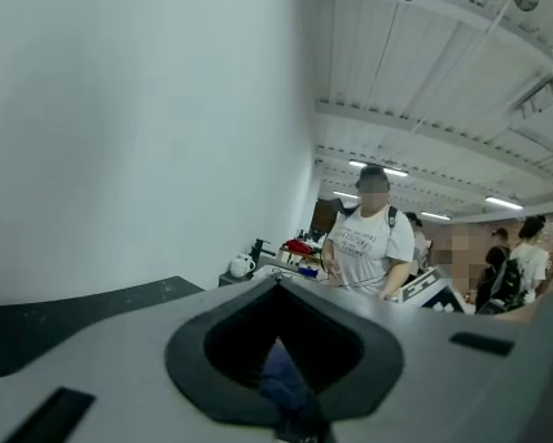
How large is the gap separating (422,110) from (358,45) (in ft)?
4.811

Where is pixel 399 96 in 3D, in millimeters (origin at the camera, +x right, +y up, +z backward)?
(1734, 1647, -2073)

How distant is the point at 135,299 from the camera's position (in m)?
0.373

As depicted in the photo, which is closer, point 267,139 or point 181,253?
point 181,253

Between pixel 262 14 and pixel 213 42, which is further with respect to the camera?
pixel 262 14

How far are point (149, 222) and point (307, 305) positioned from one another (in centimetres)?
48.2

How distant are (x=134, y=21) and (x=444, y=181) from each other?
571.6 centimetres

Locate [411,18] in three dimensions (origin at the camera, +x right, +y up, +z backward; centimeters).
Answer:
(127.3, 176.0, -96.3)

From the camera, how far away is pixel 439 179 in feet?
12.712

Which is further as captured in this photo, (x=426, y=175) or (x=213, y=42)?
(x=426, y=175)

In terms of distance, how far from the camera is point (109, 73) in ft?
0.690

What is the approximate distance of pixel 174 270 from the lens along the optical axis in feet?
1.938

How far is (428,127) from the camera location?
8.039 feet

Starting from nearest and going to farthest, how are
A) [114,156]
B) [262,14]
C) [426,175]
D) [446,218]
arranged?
[114,156] < [262,14] < [426,175] < [446,218]

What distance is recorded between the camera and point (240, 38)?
0.495 m

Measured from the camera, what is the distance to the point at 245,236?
1.188 metres

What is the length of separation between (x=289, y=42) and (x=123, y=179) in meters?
1.302

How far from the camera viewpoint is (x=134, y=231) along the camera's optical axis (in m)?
0.402

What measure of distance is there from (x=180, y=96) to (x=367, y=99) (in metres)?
2.935

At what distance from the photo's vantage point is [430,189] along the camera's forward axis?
445.4 cm

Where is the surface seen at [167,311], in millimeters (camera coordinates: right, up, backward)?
(-44, -38, -73)

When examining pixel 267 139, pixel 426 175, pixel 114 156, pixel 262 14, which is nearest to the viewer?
pixel 114 156

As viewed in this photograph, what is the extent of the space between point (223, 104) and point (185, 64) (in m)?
0.219
